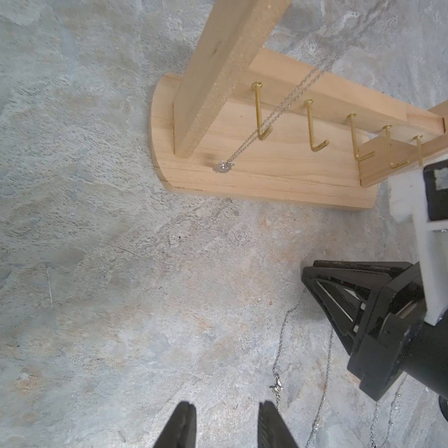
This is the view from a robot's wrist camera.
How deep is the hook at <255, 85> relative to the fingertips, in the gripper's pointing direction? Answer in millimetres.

~114 millimetres

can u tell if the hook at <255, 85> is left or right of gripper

right

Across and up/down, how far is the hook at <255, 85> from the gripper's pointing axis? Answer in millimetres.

right: 16 millimetres / up: 99 millimetres

